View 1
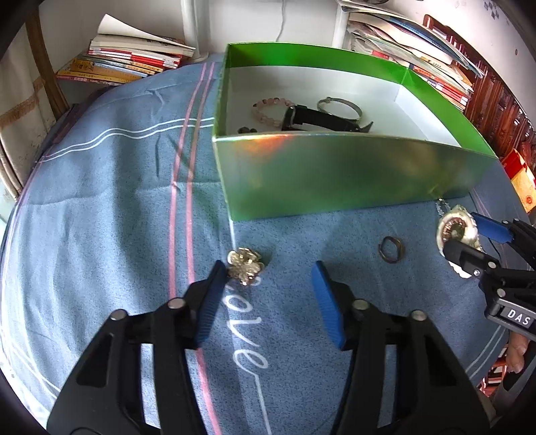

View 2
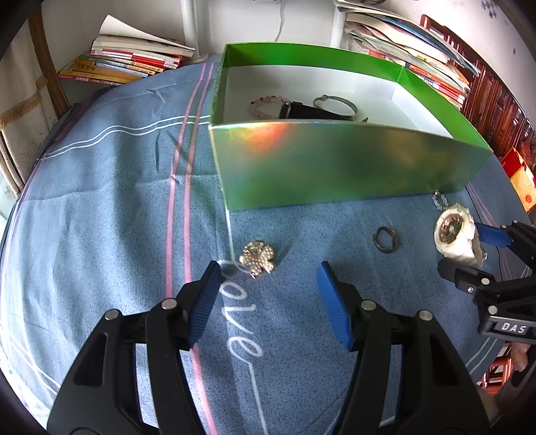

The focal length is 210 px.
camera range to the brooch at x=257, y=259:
12.8 cm.
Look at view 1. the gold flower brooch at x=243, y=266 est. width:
2.3 cm.
